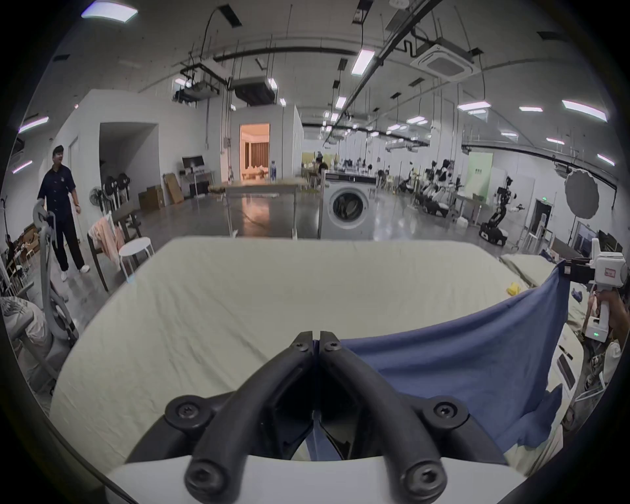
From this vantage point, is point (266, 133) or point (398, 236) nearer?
point (398, 236)

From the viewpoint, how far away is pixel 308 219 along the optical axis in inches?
123.73

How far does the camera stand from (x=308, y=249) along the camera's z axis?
0.83 m

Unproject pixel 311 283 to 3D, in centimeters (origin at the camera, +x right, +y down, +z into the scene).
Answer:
(-1.4, 10.1, 60.6)

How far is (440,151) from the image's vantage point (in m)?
5.17

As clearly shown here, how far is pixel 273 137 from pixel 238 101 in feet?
7.01

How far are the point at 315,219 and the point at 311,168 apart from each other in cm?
372.6

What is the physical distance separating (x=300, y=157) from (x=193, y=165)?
4.21 meters

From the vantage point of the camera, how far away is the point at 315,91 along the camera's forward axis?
6.28 m

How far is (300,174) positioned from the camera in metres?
6.83

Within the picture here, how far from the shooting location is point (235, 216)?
3168 millimetres

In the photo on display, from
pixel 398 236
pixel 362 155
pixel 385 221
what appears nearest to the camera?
pixel 398 236

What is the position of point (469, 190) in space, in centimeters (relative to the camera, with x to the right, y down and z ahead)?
(452.7, -183.1, 403.3)

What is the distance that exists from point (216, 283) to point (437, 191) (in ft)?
17.99

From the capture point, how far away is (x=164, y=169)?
366.2cm

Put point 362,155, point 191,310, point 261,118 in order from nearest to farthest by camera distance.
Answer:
point 191,310
point 261,118
point 362,155

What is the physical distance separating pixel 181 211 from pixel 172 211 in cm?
31.7

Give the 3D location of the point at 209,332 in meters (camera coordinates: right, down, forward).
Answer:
(-0.260, 0.198, 0.382)

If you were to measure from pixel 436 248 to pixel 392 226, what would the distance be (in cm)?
238.6

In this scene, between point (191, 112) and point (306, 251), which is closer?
point (306, 251)

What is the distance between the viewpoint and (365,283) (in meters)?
0.62

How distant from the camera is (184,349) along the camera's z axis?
322mm

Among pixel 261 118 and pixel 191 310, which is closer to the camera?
pixel 191 310
